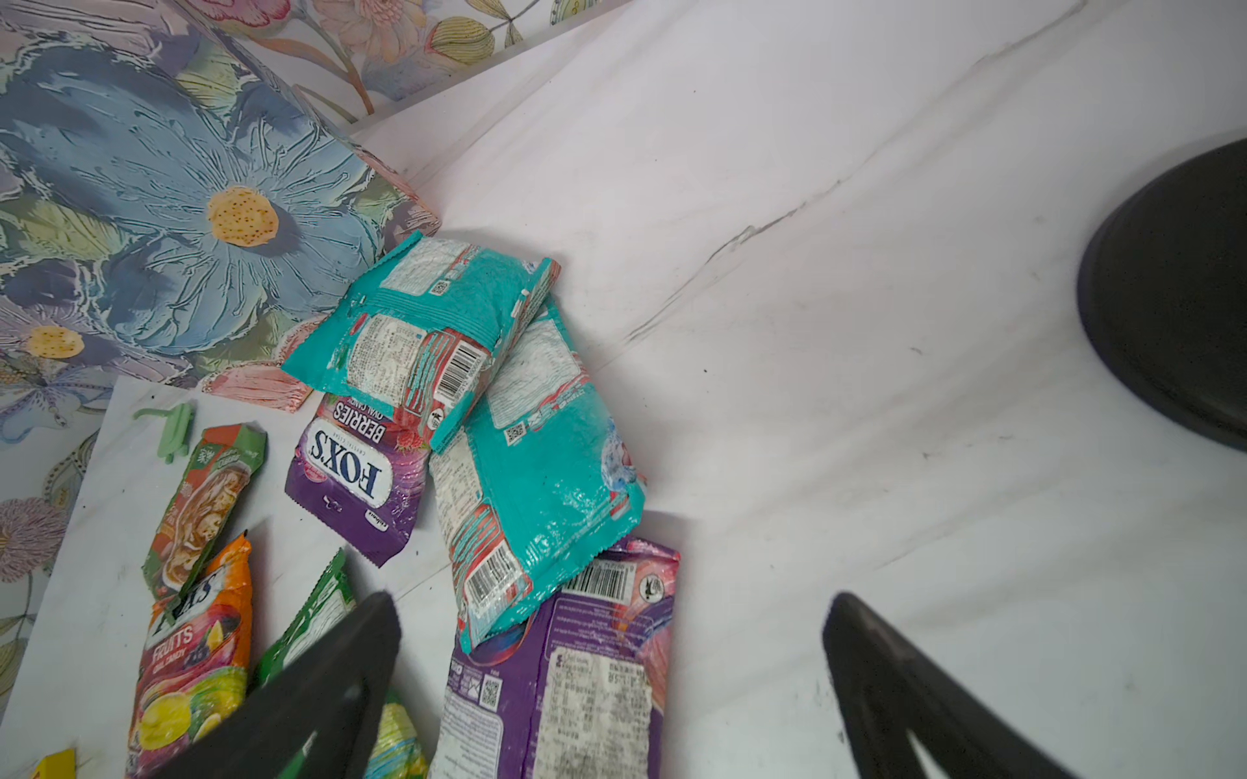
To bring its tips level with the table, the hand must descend 13.8 centimeters.
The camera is 23.3 centimeters above the table.
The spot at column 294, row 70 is 4.9 centimeters above the table.
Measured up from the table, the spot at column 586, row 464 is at 4.5 centimeters.
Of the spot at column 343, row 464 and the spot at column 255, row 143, the spot at column 255, row 143 is higher.
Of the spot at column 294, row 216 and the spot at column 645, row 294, the spot at column 294, row 216 is higher.
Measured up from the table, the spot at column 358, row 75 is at 1.8 centimeters.
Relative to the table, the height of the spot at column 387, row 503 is 2.3 centimeters.
